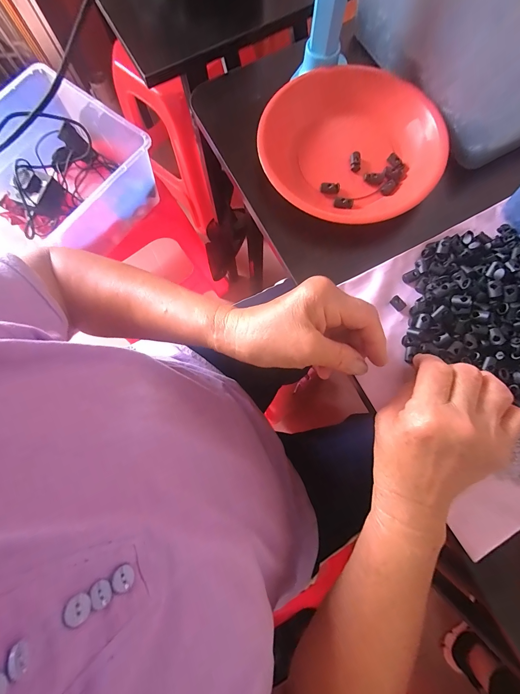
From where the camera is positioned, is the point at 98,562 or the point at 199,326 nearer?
the point at 98,562

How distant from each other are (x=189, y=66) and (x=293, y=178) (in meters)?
0.227

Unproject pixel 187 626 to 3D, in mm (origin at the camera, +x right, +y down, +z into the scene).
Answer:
(-41, 157, 167)

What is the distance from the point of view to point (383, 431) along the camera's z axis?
0.231 meters

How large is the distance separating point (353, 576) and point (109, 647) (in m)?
0.189

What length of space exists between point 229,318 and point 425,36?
0.355 m

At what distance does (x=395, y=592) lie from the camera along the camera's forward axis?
22.2 centimetres

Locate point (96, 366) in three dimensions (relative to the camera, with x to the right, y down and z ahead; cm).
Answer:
(-12.3, 1.5, 22.1)

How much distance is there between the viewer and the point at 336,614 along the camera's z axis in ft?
0.803

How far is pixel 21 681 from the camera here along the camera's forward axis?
0.122 meters

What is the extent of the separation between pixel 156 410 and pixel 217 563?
0.370 feet

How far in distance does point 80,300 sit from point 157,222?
47.1cm

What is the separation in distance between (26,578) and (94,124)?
2.730 feet

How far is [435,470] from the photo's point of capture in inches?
8.32

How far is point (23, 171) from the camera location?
608mm

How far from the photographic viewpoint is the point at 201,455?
0.800ft

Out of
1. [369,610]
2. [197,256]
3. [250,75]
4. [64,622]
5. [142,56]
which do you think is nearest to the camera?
[64,622]

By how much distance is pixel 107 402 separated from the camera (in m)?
0.209

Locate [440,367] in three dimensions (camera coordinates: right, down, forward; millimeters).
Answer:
(137, 16, 225)

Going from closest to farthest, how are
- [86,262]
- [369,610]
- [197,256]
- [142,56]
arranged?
[369,610] < [86,262] < [142,56] < [197,256]

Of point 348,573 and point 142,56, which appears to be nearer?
point 348,573

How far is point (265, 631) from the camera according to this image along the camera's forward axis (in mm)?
210
